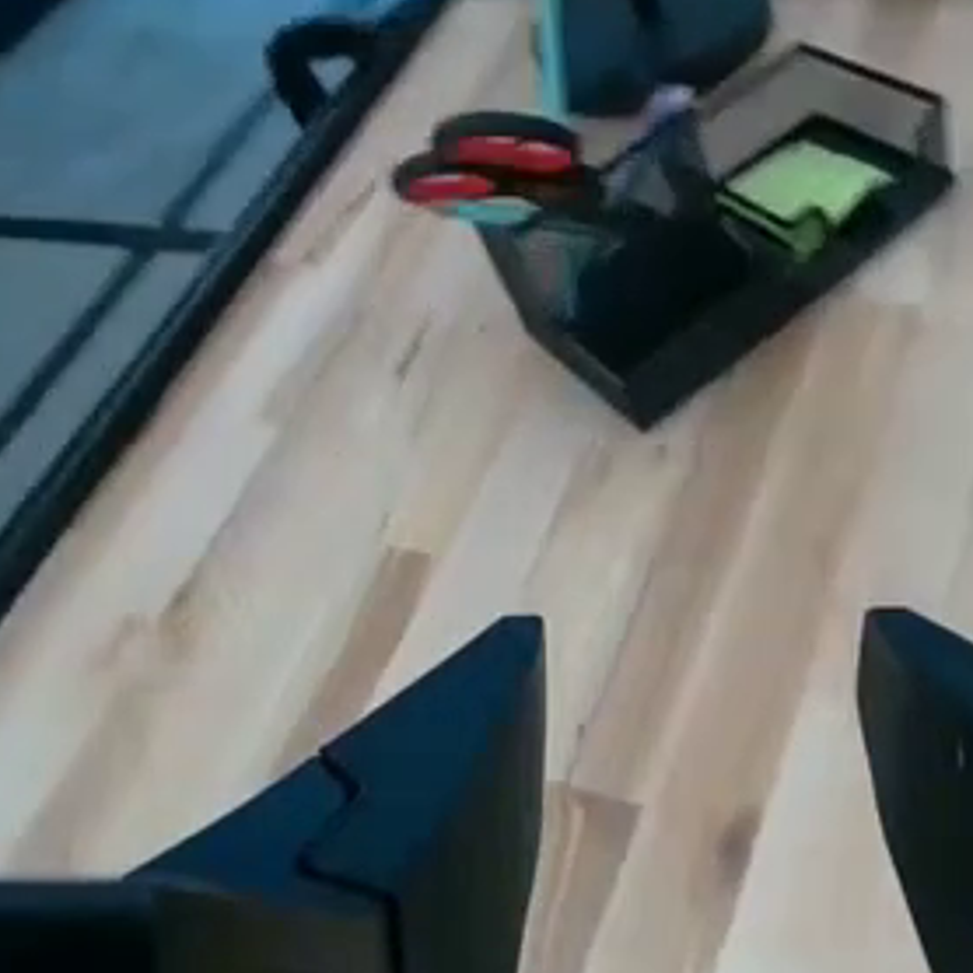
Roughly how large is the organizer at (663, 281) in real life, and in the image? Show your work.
True span ≈ 23.3 cm
Edge pixels: (541, 341), (943, 106)
Apparent span = √((943 - 541)² + (341 - 106)²) = 466 px
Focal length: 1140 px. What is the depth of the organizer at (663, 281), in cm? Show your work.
Distance from the camera = focal length · true span / apparent span = 1140 · 23.3 / 466 = 57.0 cm
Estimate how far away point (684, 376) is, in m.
0.53
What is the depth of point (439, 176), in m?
0.48
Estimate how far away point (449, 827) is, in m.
0.07
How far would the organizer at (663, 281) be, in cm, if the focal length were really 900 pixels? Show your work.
Distance from the camera = focal length · true span / apparent span = 900 · 23.3 / 466 = 45.0 cm
